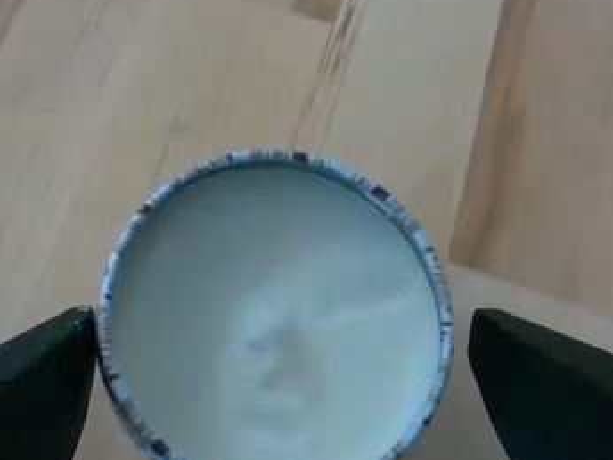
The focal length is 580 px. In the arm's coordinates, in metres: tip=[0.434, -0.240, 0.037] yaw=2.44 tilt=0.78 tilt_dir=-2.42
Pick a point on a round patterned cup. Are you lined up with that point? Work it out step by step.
Round patterned cup: pixel (269, 327)
Spot straight below the gripper: (283, 343)
Offset right in the picture: about -0.003 m
Offset up in the picture: about 0.001 m
Picture right, in the arm's axes = (cos(yaw), sin(yaw)) = (cos(2.44), sin(2.44)) = (-0.764, 0.645)
Picture up, in the arm's axes = (-sin(yaw), cos(yaw)) = (-0.645, -0.764)
Move = offset right * picture right + offset up * picture up = -0.003 * (-0.764, 0.645) + 0.001 * (-0.645, -0.764) = (0.002, -0.003) m
Target = tip + move = (0.434, -0.240) + (0.002, -0.003) = (0.436, -0.243) m
Distance to move = sqrt(0.002^2 + (-0.003)^2) = 0.004 m
Lined up (within 0.02 m)? 0.004 < 0.02, so yes
